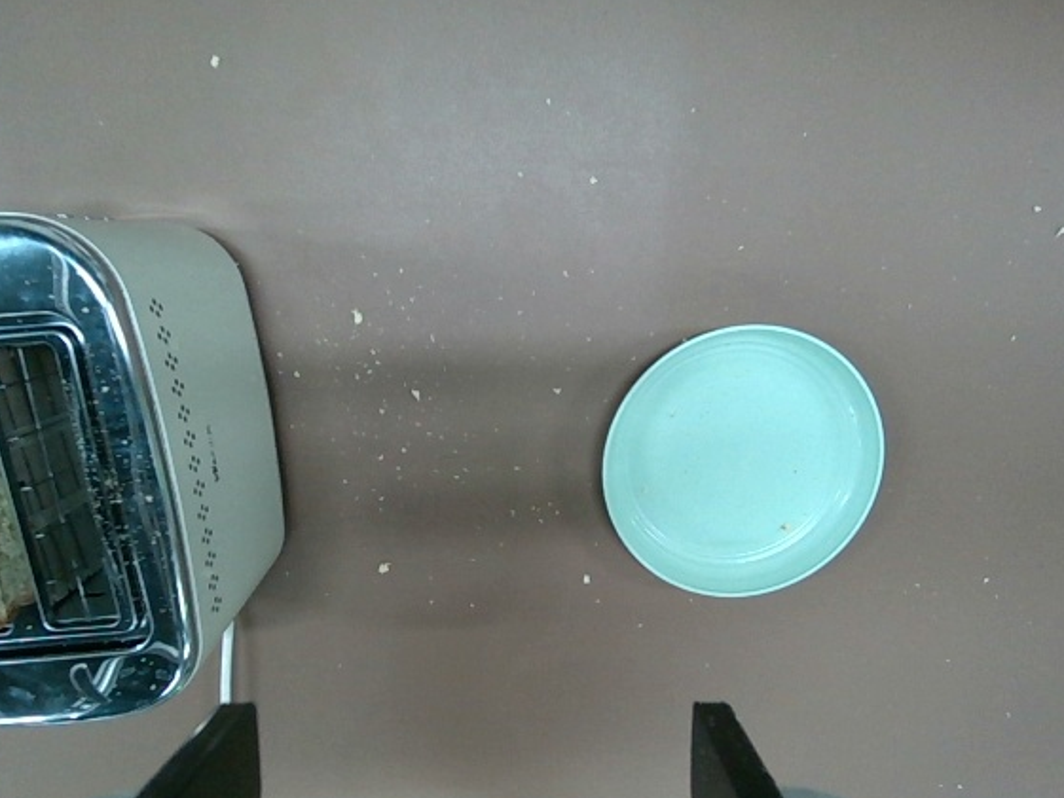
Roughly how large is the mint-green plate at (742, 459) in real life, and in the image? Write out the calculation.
Real size ≈ 19.9 cm
Edge pixels: (604, 461), (882, 461)
Size in the image = 882 - 604 = 278 px
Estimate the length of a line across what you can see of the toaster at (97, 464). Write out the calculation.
Real size ≈ 24.5 cm
Edge pixels: (97, 220), (97, 717)
Size in the image = 717 - 220 = 497 px
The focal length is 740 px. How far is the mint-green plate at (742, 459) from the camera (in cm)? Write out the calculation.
Distance from the camera = focal length × real size / size in the image = 740 × 19.9 / 278 = 53.0 cm
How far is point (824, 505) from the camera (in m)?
0.54
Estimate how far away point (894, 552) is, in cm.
55.9
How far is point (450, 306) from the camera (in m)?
0.50
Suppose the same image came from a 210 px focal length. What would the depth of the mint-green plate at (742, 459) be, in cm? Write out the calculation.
Distance from the camera = focal length × real size / size in the image = 210 × 19.9 / 278 = 15.0 cm
